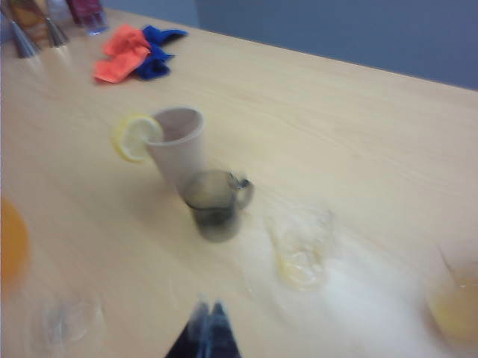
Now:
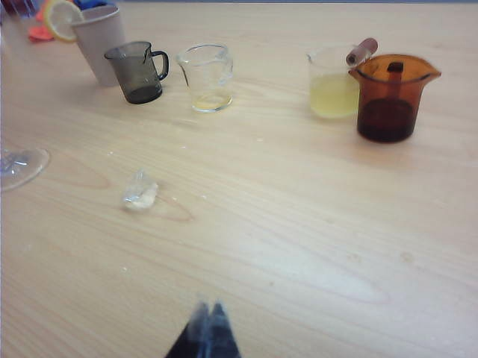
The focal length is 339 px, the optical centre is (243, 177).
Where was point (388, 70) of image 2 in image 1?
out of view
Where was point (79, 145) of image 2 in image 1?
[142, 311]
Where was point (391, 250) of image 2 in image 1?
out of view
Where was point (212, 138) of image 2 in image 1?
[305, 354]
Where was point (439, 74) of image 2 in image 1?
out of view
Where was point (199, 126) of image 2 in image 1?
[288, 318]
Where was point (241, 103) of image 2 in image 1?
[341, 281]
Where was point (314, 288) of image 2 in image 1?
out of view
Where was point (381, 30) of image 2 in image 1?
out of view
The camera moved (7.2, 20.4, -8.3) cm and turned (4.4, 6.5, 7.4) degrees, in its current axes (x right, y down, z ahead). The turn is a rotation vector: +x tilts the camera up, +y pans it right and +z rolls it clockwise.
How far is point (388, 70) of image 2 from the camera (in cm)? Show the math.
In image 1: out of view, so can't triangulate
Depth ≈ 30.9 cm
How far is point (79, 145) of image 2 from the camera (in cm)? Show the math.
In image 1: (142, 311)
Lens distortion: small
With the camera's turn undone = (142, 311) rotated by (-4.4, -6.5, -7.4) degrees = (116, 364)
Parallax in y = 364 - 145 = 219 px
Pixels from centre = 364 - 177 = 187 px
Depth = (focal length × move down - pixels from centre × move ahead) / parallax = (339 × 20.4 - 187 × (-8.3)) / 219 = (6915.6 - (-1552.1)) / 219 = 8467.7 / 219 = 38.7 cm
